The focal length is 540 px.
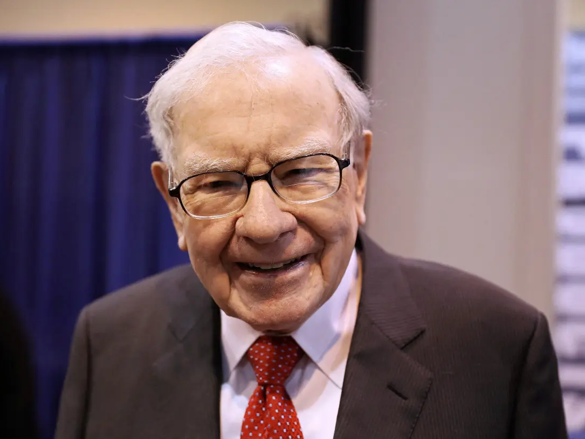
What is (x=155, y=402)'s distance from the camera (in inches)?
44.0

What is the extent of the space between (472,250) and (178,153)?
102 centimetres

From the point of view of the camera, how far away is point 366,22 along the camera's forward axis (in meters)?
1.74

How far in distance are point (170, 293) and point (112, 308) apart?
14 cm

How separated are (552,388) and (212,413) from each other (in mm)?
650

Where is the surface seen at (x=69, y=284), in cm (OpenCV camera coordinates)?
(-128, 37, 310)

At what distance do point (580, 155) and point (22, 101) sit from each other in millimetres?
2938

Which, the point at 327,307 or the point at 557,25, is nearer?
the point at 327,307

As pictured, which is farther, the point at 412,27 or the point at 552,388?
the point at 412,27

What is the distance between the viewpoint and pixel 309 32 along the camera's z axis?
196 centimetres

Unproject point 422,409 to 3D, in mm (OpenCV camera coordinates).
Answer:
(238, 348, 994)

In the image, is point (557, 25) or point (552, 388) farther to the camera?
point (557, 25)

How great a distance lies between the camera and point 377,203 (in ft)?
5.69

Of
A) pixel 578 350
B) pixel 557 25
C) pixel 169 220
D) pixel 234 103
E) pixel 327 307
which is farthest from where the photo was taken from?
pixel 169 220

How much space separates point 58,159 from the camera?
3083mm

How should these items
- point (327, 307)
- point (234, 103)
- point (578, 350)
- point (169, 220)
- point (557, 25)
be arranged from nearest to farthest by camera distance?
point (234, 103) → point (327, 307) → point (557, 25) → point (578, 350) → point (169, 220)

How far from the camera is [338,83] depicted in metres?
1.02

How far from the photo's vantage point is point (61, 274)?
3.11 metres

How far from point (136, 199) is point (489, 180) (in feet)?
6.64

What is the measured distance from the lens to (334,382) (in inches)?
41.5

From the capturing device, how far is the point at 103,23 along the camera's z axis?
9.34 ft

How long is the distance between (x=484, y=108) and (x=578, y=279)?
114cm

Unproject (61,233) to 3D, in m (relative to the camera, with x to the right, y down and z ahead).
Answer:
(-1.33, 0.08, 3.11)
